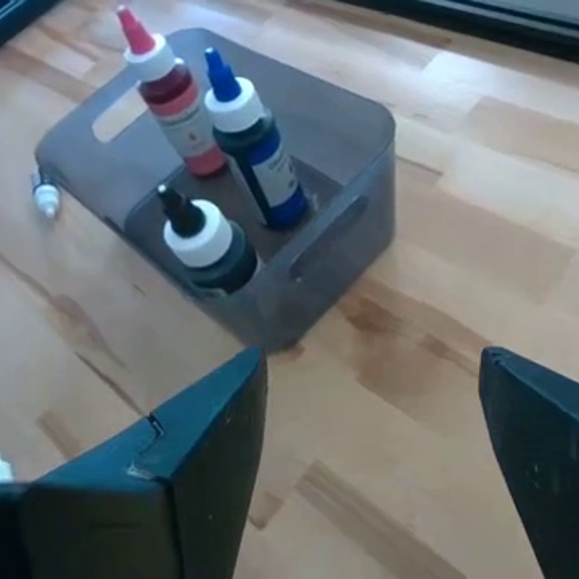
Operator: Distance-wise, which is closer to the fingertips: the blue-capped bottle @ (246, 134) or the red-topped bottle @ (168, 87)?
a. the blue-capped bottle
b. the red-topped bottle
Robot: a
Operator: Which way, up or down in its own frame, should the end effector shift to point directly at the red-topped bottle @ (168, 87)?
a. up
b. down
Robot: a
